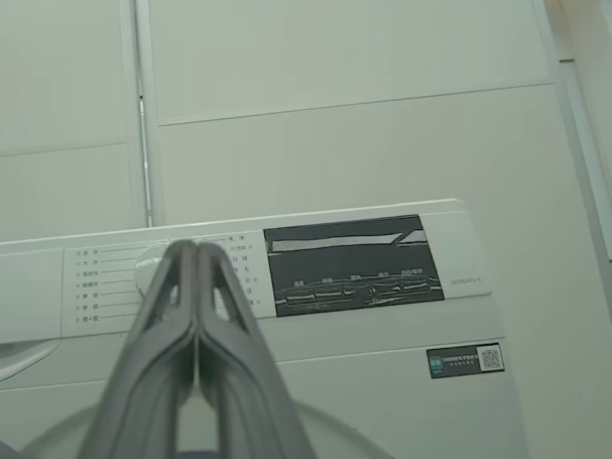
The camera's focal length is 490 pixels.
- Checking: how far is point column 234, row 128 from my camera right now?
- about 93.2cm
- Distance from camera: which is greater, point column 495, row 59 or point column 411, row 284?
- point column 495, row 59
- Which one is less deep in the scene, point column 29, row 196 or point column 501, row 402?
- point column 501, row 402
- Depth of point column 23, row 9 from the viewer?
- about 90.9cm
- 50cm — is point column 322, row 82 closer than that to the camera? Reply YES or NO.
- NO
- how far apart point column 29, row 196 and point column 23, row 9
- about 40.6cm
